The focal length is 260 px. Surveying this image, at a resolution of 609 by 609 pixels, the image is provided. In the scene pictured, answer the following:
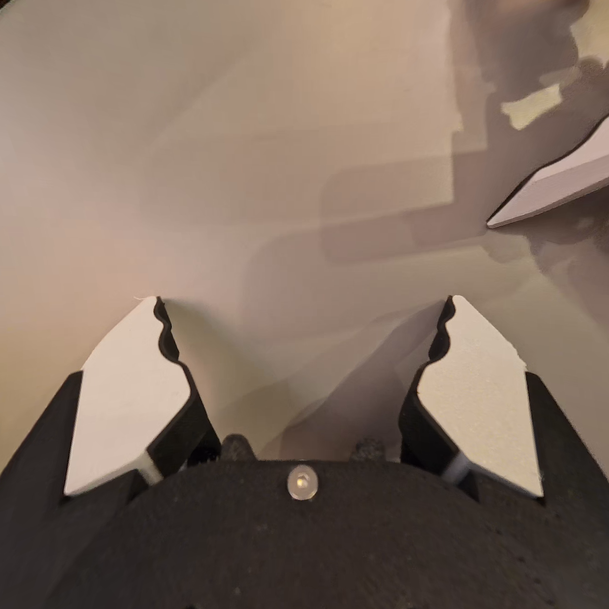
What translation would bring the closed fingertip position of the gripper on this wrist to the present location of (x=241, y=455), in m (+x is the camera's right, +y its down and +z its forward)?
(-0.014, 0.044, -0.086)

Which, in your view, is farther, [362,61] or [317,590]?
[362,61]

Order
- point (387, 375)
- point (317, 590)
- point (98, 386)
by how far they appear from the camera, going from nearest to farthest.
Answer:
1. point (317, 590)
2. point (98, 386)
3. point (387, 375)

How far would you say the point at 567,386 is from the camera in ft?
0.423

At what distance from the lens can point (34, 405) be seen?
129mm

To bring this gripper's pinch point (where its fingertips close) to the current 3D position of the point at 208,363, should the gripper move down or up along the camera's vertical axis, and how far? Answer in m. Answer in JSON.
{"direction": "down", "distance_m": 0.041}

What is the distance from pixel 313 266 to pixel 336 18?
14.3 cm

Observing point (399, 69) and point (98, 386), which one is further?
point (399, 69)

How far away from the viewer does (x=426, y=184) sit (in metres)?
0.138

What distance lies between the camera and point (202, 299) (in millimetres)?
133

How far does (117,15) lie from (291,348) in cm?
21.1

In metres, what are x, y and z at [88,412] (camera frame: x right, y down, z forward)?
(-0.055, 0.028, 0.065)

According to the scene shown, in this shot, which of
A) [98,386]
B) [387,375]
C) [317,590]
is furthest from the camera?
[387,375]

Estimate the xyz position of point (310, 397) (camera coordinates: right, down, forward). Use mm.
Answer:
(3, 47, 130)

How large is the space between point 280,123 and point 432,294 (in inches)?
4.86

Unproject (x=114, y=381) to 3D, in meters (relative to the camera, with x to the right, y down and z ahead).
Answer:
(-0.055, 0.022, 0.073)

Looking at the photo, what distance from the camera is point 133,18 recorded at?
14.4 centimetres

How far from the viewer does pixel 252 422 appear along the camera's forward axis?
0.128m

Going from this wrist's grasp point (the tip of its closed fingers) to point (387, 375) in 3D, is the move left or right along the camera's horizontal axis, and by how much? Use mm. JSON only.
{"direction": "right", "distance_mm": 42}

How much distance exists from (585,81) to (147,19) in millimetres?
246

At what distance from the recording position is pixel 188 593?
37mm

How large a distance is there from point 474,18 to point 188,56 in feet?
0.531

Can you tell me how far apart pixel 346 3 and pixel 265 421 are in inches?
9.21

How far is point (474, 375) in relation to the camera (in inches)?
2.95

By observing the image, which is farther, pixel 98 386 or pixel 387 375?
pixel 387 375

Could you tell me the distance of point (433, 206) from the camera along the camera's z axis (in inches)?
5.38

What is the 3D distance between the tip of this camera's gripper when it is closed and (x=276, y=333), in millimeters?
31
